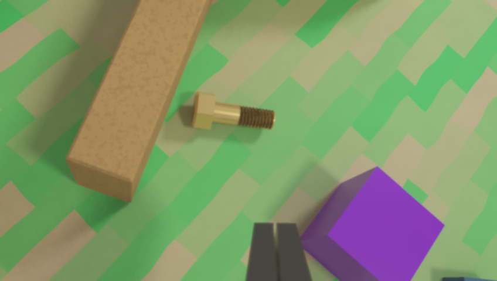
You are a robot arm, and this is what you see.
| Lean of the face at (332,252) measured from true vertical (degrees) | 0° |
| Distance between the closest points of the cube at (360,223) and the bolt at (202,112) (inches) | 1.4 in |
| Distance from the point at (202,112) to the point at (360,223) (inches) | 2.6 in |
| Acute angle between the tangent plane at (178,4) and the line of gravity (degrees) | 90° |
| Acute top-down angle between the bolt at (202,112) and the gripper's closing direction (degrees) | 3° |
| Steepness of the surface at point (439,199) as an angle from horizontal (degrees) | 0° |
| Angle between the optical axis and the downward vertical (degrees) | 21° |
